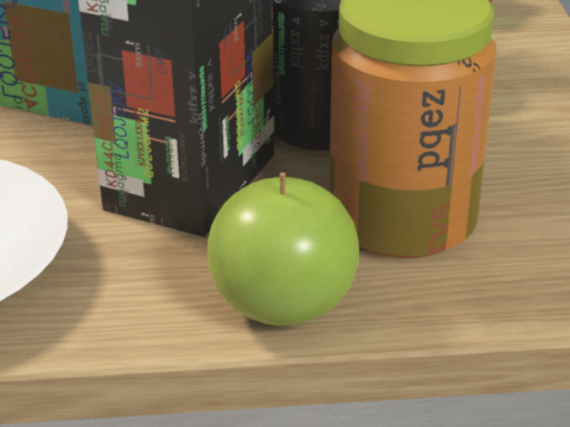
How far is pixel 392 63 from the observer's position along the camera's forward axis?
52.5 cm

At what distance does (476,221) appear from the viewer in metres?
0.59

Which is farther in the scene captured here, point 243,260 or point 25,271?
point 25,271

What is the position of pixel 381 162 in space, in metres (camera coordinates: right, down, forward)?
(0.046, -0.024, 0.551)

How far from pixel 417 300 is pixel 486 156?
14.0cm

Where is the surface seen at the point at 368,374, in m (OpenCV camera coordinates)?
(0.038, 0.074, 0.532)

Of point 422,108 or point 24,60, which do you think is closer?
point 422,108

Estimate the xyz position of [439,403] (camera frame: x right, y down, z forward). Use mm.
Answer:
(184, 227, 1387)

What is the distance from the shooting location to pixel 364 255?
58.9cm

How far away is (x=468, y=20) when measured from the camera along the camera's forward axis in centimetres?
52.8

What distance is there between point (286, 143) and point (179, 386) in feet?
0.65

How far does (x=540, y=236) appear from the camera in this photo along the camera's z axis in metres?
0.60

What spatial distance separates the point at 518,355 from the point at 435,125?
0.368 feet

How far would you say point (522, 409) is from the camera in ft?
4.52

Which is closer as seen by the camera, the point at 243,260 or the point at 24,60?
the point at 243,260

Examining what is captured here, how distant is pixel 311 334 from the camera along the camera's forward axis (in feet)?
1.77

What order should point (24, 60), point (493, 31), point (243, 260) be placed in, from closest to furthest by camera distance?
1. point (243, 260)
2. point (24, 60)
3. point (493, 31)

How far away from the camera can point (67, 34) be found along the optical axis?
66.5 cm

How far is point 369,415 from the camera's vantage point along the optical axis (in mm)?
1370

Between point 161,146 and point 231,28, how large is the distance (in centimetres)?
6.8

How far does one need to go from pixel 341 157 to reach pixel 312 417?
84.3 cm

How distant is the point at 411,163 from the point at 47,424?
92.2 centimetres

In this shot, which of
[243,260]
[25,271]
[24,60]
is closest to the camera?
[243,260]
